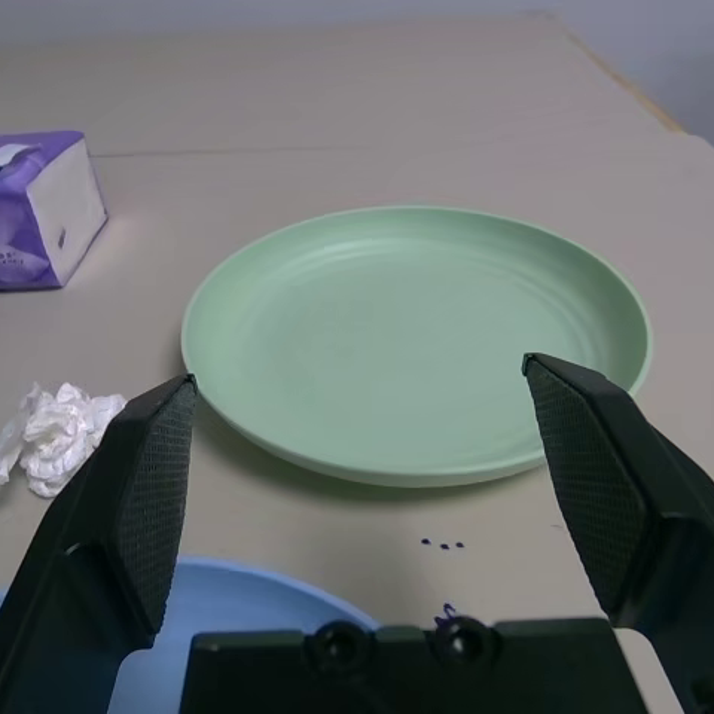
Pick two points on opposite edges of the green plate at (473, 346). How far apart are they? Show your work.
Actual span ≈ 18.2 cm
Opposite edges: (182, 346), (650, 346)
Span in pixels = 650 − 182 = 468 px
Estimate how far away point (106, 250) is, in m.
0.36
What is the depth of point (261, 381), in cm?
24.8
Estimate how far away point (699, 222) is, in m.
0.34
